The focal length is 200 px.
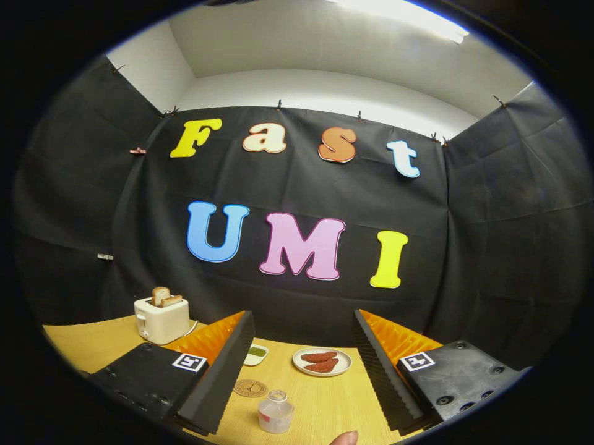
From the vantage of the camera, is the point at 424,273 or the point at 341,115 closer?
the point at 424,273

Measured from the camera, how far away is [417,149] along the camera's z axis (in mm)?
970

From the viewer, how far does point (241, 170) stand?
925 millimetres

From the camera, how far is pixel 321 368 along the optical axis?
0.451 m

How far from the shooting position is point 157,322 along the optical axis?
0.438 m

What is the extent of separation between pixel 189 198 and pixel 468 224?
1404 mm

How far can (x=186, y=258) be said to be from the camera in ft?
2.746

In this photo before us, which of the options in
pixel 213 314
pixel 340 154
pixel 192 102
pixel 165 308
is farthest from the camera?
pixel 192 102

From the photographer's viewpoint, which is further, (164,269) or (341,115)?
(341,115)

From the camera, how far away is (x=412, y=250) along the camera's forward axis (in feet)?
2.724

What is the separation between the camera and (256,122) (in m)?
0.999

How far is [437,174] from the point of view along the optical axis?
93.4cm

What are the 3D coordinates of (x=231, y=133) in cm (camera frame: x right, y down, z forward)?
(-36.5, -56.4, 98.3)

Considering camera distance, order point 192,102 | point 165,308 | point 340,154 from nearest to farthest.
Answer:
point 165,308 < point 340,154 < point 192,102

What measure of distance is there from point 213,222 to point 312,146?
24.91 inches

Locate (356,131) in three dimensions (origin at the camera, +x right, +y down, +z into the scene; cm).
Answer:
(31.8, -58.3, 98.3)

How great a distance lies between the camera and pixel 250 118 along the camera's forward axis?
1009 mm

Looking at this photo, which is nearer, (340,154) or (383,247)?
(383,247)

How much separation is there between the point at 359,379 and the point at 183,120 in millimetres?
1753

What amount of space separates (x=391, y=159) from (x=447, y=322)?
1.018 m

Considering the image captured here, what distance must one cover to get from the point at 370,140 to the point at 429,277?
0.876 meters

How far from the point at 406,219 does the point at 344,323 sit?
2.034 ft

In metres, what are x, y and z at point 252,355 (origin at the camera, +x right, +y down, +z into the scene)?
(-0.148, 0.481, 0.499)
